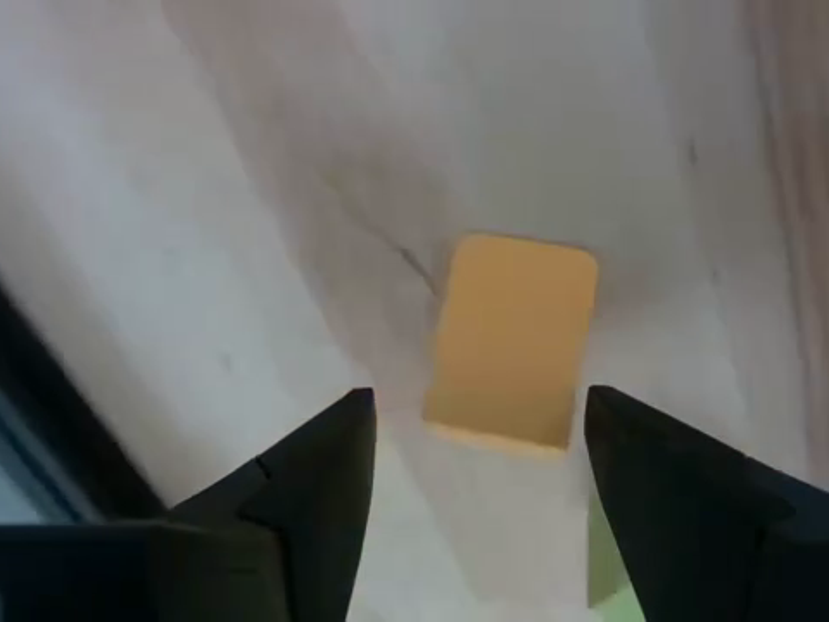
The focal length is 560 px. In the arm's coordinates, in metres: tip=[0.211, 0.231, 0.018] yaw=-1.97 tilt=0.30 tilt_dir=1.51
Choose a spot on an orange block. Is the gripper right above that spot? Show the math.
Orange block: pixel (513, 339)
Where the gripper would land: (493, 379)
Offset right in the picture ~ 0.003 m
Offset up in the picture ~ 0.008 m
Picture right, in the arm's axes = (cos(yaw), sin(yaw)) = (cos(-1.97), sin(-1.97)) = (-0.389, -0.921)
Picture up, in the arm's axes = (-sin(yaw), cos(yaw)) = (0.921, -0.389)
Move = offset right * picture right + offset up * picture up = 0.003 * (-0.389, -0.921) + 0.008 * (0.921, -0.389) = (0.006, -0.006) m
Target = tip + move = (0.211, 0.231) + (0.006, -0.006) = (0.217, 0.225) m
Distance to move = sqrt(0.006**2 + (-0.006)**2) = 0.008 m
Lined up (within 0.02 m)? 0.008 < 0.02, so yes
